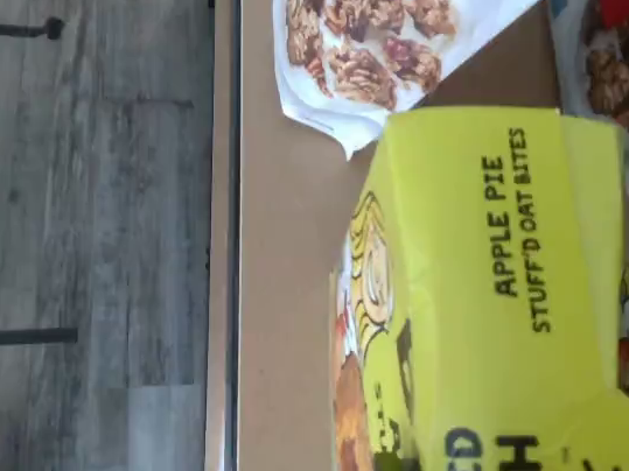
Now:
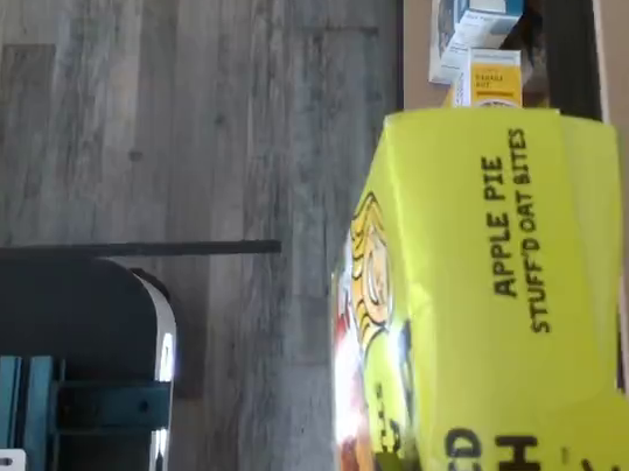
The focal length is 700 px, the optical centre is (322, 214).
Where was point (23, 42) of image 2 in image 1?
out of view
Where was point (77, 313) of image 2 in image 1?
out of view
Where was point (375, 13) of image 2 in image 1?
[189, 86]
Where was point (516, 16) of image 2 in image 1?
hidden
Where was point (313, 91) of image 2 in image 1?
[121, 165]
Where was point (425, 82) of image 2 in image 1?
hidden
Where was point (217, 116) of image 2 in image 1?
[11, 190]
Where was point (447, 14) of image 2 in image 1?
hidden
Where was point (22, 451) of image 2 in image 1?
out of view
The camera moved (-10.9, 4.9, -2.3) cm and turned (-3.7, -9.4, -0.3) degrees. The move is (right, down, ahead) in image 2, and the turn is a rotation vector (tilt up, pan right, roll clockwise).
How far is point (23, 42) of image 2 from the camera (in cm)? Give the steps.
Same point in image 1: out of view, so can't triangulate
Estimated depth ≈ 109.5 cm
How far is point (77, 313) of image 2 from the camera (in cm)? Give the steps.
Same point in image 1: out of view, so can't triangulate
Estimated depth ≈ 65.8 cm
